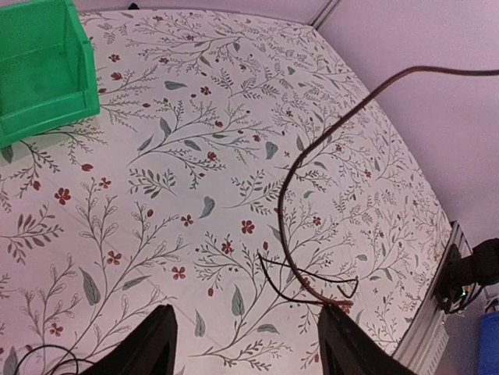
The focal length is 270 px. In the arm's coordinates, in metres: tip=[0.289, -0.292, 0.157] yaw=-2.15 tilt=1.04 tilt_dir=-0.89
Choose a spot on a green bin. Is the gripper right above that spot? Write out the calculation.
Green bin: at (47, 68)
Where the gripper would land: (169, 317)
Offset right in the picture ~ -0.211 m
Offset up in the picture ~ 0.255 m
Picture right, in the arm's axes = (cos(yaw), sin(yaw)) = (cos(-2.15), sin(-2.15)) = (-0.547, -0.837)
Picture up, in the arm's axes = (-sin(yaw), cos(yaw)) = (0.837, -0.547)
Move = offset right * picture right + offset up * picture up = -0.211 * (-0.547, -0.837) + 0.255 * (0.837, -0.547) = (0.329, 0.037) m
New position = tip + move = (0.289, -0.292) + (0.329, 0.037) = (0.618, -0.255) m
Length of the move = sqrt(0.329**2 + 0.037**2) = 0.331 m
Lined up (within 0.02 m)? 0.331 >= 0.02, so no
